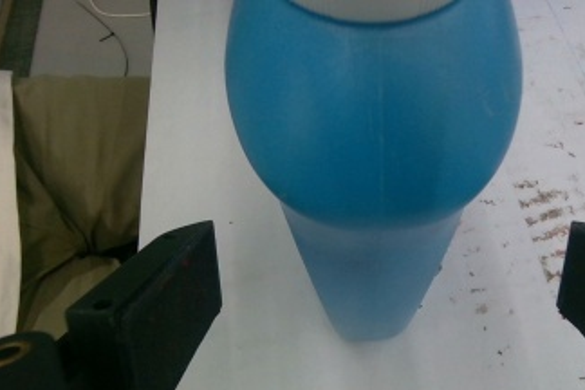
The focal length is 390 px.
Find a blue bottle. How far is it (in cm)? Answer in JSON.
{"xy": [374, 94], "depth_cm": 5.2}
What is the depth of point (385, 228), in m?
0.061
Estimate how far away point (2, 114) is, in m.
0.309
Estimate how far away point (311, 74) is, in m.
0.052
